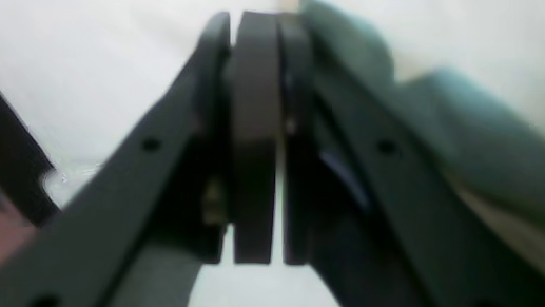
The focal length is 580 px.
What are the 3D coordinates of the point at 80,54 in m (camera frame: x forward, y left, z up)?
(0.260, 0.088, 0.045)

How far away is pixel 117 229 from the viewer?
7.0cm

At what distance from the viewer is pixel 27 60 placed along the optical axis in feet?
1.128

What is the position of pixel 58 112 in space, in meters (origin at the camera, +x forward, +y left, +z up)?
(0.363, 0.136, 0.027)

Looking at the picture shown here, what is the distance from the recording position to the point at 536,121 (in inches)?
3.78

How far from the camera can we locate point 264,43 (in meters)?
0.104

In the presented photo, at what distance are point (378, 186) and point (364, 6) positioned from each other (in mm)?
47

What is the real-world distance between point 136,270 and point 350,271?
33mm

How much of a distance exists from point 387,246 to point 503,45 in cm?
4.2

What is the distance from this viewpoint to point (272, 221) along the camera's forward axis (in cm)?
9.6

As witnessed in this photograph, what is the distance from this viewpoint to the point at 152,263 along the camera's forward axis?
0.074m

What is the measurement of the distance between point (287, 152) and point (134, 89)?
0.158m

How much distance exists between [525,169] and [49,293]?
8.1cm

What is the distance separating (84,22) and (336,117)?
0.174m

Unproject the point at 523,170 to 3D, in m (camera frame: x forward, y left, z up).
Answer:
(0.104, -0.045, -0.003)

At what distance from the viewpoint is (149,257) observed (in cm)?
7.3

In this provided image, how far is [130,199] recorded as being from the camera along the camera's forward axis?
0.075 meters

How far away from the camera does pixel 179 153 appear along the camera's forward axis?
0.083 metres
